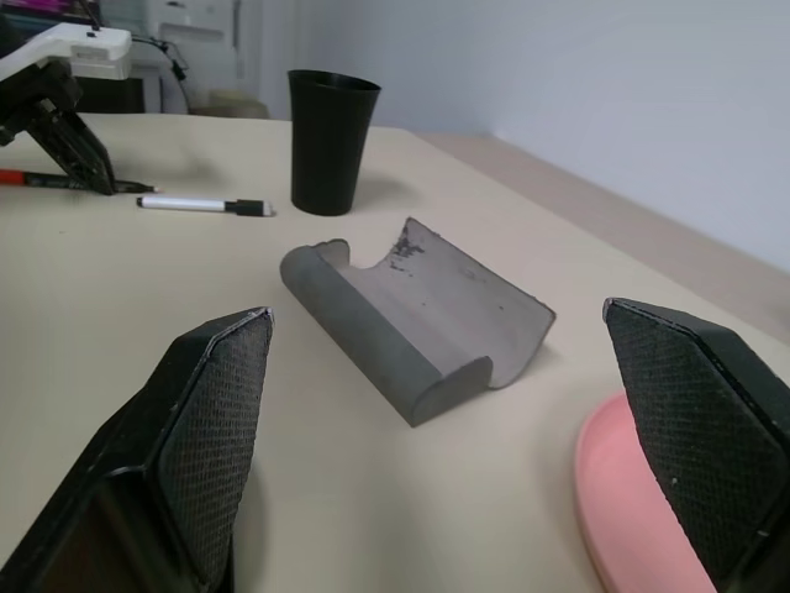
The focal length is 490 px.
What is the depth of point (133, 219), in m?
0.38
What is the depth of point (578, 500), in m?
0.21
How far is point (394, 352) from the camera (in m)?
0.26
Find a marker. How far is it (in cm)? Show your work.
Pixel: (161, 203)
Edge pixels: (137, 200), (273, 209)
Apparent size = √((273 - 137)² + (209 - 200)²) = 136 px
Actual size ≈ 10.9 cm
Distance from the camera = focal length × actual size / apparent size = 490 × 10.9 / 136 = 39.3 cm
